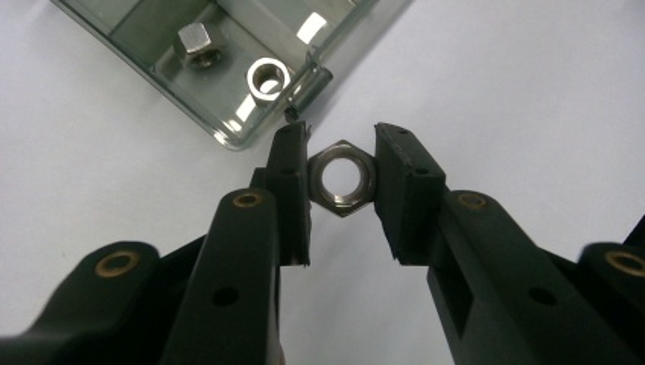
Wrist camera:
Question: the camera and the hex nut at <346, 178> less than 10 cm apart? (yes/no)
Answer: No

